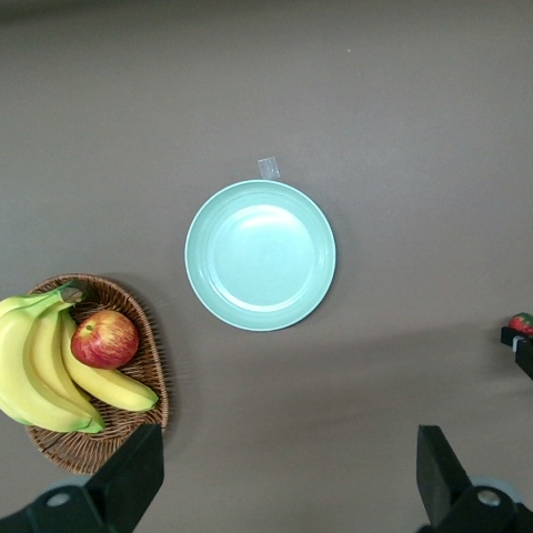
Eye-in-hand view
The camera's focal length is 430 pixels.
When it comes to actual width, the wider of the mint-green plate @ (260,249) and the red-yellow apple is the mint-green plate.
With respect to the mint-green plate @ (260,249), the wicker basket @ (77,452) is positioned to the left in the frame.
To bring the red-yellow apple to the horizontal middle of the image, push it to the right.
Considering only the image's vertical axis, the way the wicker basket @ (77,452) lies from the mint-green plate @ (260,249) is down.
